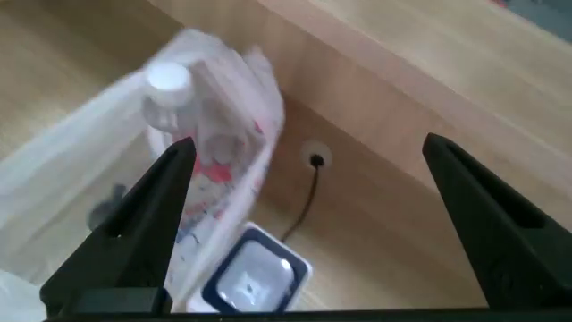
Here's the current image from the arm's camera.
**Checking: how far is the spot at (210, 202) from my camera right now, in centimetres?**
36.9 cm.

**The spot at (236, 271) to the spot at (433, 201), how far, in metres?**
0.325 m.

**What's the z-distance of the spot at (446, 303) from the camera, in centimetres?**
39.0 cm.

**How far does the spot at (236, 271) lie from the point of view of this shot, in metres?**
0.350 m.

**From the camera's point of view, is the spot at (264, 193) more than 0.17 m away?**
Yes.

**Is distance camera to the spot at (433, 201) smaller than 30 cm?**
No.

